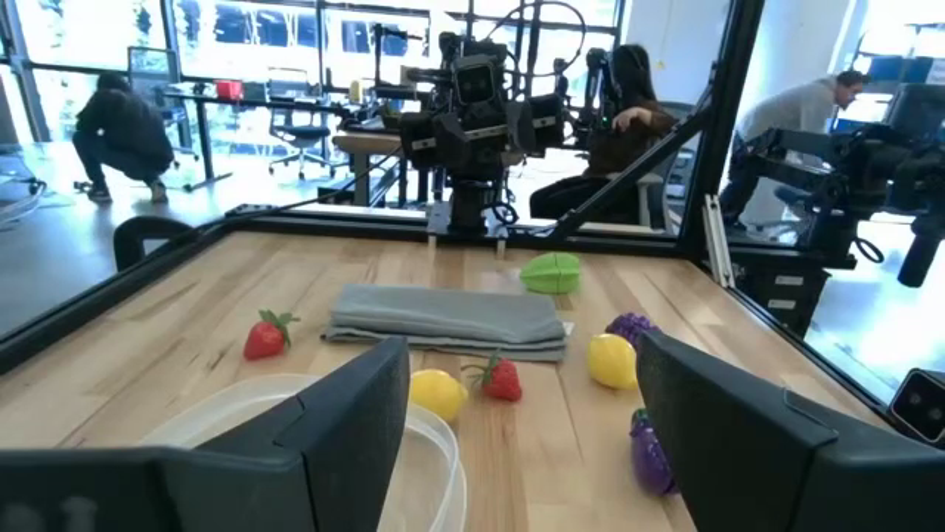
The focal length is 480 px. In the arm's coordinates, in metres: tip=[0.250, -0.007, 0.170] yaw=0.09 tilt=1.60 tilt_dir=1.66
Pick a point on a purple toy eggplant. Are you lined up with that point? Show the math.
Purple toy eggplant: pixel (651, 466)
Going straight down, the gripper lands: below the image
Offset right in the image ≈ 0.116 m
Offset up in the image ≈ 0.153 m
Image right, in the arm's axes = (cos(yaw), sin(yaw)) = (cos(0.09), sin(0.09)) = (0.996, 0.090)
Image up, in the arm's axes = (-sin(yaw), cos(yaw)) = (-0.090, 0.996)
Move = offset right * image right + offset up * image up = 0.116 * (0.996, 0.090) + 0.153 * (-0.090, 0.996) = (0.102, 0.163) m
Goal = tip + move = (0.250, -0.007) + (0.102, 0.163) = (0.352, 0.156) m
Length of the move = sqrt(0.102^2 + 0.163^2) = 0.192 m
Lined up (within 0.02 m)? 0.192 >= 0.02, so no
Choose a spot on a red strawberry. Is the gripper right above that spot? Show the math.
Red strawberry: pixel (267, 340)
Going straight down, the gripper lands: below the image
Offset right in the image ≈ -0.181 m
Offset up in the image ≈ 0.280 m
Image right, in the arm's axes = (cos(yaw), sin(yaw)) = (cos(0.09), sin(0.09)) = (0.996, 0.090)
Image up, in the arm's axes = (-sin(yaw), cos(yaw)) = (-0.090, 0.996)
Move = offset right * image right + offset up * image up = -0.181 * (0.996, 0.090) + 0.280 * (-0.090, 0.996) = (-0.205, 0.263) m
Goal = tip + move = (0.250, -0.007) + (-0.205, 0.263) = (0.045, 0.256) m
Length of the move = sqrt((-0.205)^2 + 0.263^2) = 0.333 m
Lined up (within 0.02 m)? 0.333 >= 0.02, so no
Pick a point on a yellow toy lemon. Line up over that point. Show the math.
Yellow toy lemon: pixel (612, 355)
Going straight down, the gripper lands: below the image
Offset right in the image ≈ 0.119 m
Offset up in the image ≈ 0.270 m
Image right, in the arm's axes = (cos(yaw), sin(yaw)) = (cos(0.09), sin(0.09)) = (0.996, 0.090)
Image up, in the arm's axes = (-sin(yaw), cos(yaw)) = (-0.090, 0.996)
Move = offset right * image right + offset up * image up = 0.119 * (0.996, 0.090) + 0.270 * (-0.090, 0.996) = (0.094, 0.280) m
Goal = tip + move = (0.250, -0.007) + (0.094, 0.280) = (0.344, 0.273) m
Length of the move = sqrt(0.094^2 + 0.280^2) = 0.295 m
Lined up before moving (within 0.02 m)? 0.295 >= 0.02, so no
